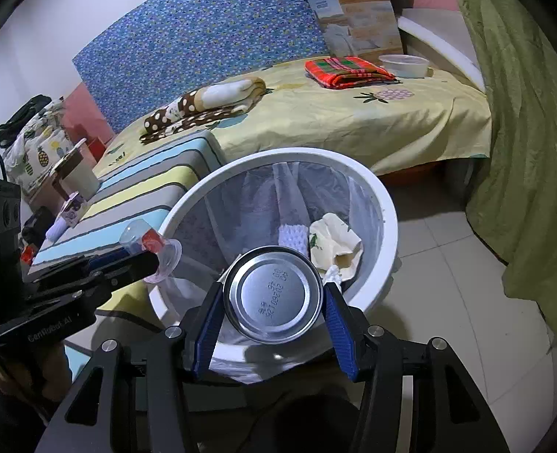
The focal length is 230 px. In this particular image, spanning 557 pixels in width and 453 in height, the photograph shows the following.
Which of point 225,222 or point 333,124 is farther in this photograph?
point 333,124

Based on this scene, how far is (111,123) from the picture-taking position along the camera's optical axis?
4.048 feet

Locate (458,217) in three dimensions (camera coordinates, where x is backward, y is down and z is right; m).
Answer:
(-0.685, -0.042, 0.713)

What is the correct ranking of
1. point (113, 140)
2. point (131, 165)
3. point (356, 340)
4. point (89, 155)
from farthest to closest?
point (113, 140) → point (89, 155) → point (131, 165) → point (356, 340)

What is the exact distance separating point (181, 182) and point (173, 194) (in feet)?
0.100

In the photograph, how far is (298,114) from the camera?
0.535m

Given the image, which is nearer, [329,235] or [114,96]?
[329,235]

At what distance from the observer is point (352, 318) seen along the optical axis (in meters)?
0.084

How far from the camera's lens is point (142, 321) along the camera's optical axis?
0.187 m

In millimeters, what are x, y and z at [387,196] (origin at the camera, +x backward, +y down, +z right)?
(-175, -25, 93)

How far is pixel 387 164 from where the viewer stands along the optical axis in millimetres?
547

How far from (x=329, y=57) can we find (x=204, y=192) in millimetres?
1354

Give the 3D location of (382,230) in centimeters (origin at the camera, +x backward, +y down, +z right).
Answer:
(-15.9, 0.3, 7.9)

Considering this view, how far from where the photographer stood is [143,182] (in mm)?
353

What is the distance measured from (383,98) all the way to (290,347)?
651 mm

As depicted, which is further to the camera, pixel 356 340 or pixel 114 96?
pixel 114 96

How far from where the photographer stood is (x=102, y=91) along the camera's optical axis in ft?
3.369

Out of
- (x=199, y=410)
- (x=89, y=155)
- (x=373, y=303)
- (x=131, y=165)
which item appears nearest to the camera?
(x=373, y=303)

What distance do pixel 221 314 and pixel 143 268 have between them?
7.6cm

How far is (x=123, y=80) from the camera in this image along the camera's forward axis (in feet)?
3.368

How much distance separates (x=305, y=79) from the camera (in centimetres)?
79.3

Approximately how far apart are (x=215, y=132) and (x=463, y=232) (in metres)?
0.930

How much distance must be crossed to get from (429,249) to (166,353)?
0.809m
